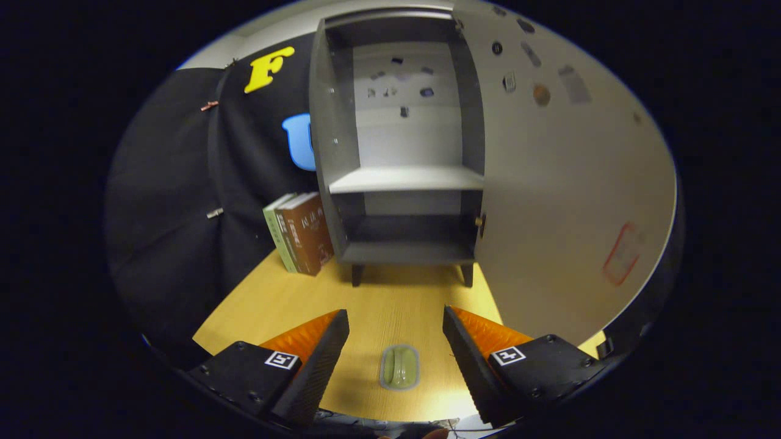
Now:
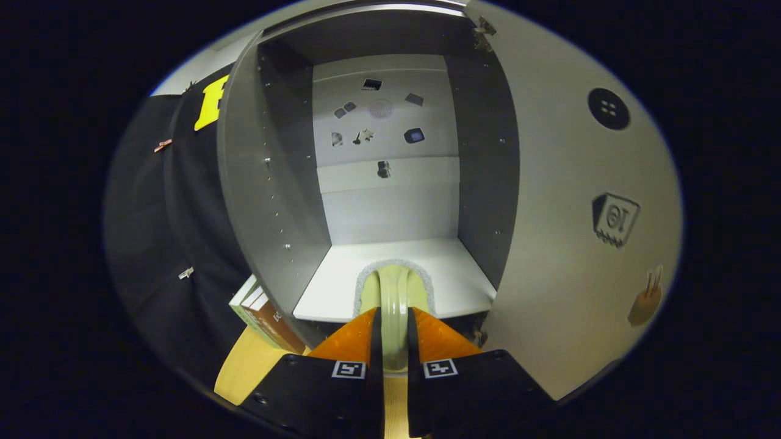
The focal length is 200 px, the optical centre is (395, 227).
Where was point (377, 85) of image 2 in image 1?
[400, 61]
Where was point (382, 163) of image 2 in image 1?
[403, 108]
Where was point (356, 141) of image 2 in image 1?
[385, 94]
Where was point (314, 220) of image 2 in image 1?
[352, 144]
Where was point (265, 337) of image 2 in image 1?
[284, 254]
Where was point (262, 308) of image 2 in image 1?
[296, 208]
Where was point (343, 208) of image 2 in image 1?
[372, 141]
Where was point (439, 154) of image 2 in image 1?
[445, 105]
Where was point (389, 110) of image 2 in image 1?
[409, 76]
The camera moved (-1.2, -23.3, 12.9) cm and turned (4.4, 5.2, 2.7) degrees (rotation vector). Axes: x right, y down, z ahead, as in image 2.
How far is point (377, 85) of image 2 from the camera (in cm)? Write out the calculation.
Match in image 1: (400, 61)
Lens distortion: too large to triangulate
Estimated depth ≈ 38.9 cm
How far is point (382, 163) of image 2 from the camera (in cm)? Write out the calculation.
Match in image 1: (403, 108)
Lens distortion: too large to triangulate
Estimated depth ≈ 48.1 cm
